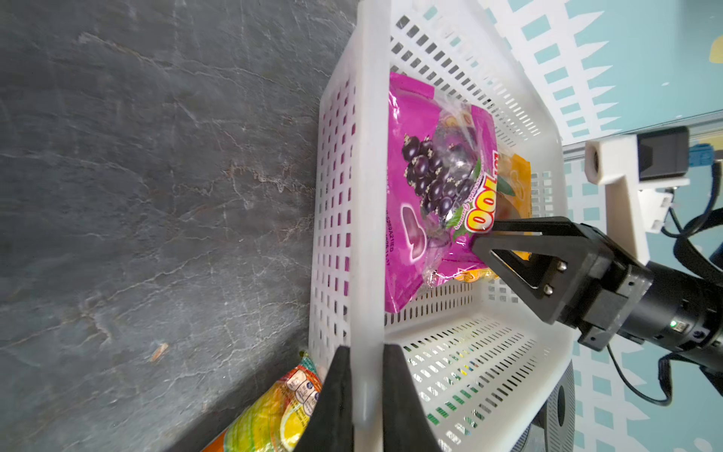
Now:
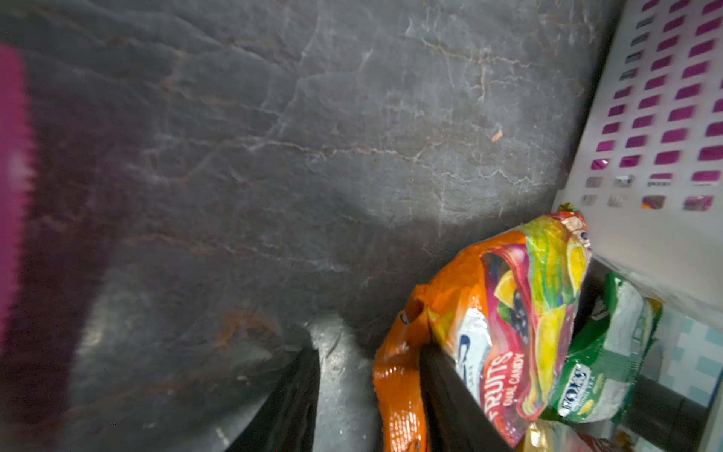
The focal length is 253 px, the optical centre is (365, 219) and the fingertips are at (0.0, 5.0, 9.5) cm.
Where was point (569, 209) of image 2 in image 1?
[301, 360]
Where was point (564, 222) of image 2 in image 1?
[289, 382]
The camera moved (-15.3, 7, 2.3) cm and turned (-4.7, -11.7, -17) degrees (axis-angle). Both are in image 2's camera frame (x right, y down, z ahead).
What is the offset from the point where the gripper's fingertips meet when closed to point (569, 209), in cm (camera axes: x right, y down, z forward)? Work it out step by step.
In image 1: (301, 360)
Lens distortion: small
With the camera's turn undone = (301, 360) rotated by (4.7, 11.7, 17) degrees = (323, 314)
Shift in x = 323 - 569 = -246 px
Pixels from centre = 323 - 365 = -42 px
Depth = (focal length * move right - pixels from centre * move ahead) / shift = (253 * (-15.3) - (-42) * 2.3) / (-246) = (-3870.9 - (-96.6)) / (-246) = -3774.3 / (-246) = 15.3 cm
Right of the camera = (x - centre x) * depth / focal length = (569 - 365) * 15.3 / 253 = 12.3 cm
Down from the camera = (y - centre y) * depth / focal length = (209 - 219) * 15.3 / 253 = -0.6 cm
From the fingertips = (right, down, depth) - fingertips = (12.3, -0.6, 15.3) - (0.0, 5.0, 9.5) = (12.3, -5.6, 5.8) cm
Is that point where the fingertips would close? no
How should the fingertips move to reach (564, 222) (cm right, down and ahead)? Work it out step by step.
In image 1: (289, 382)
Lens distortion: small
With the camera's turn undone = (289, 382) rotated by (4.7, 11.7, 17) degrees = (307, 328)
Shift in x = 307 - 564 = -257 px
Pixels from centre = 307 - 365 = -58 px
Depth = (focal length * move right - pixels from centre * move ahead) / shift = (253 * (-15.3) - (-58) * 2.3) / (-257) = (-3870.9 - (-133.4)) / (-257) = -3737.5 / (-257) = 14.5 cm
Right of the camera = (x - centre x) * depth / focal length = (564 - 365) * 14.5 / 253 = 11.4 cm
Down from the camera = (y - centre y) * depth / focal length = (222 - 219) * 14.5 / 253 = 0.2 cm
From the fingertips = (right, down, depth) - fingertips = (11.4, 0.2, 14.5) - (0.0, 5.0, 9.5) = (11.4, -4.8, 5.0) cm
Is that point where the fingertips would close? no
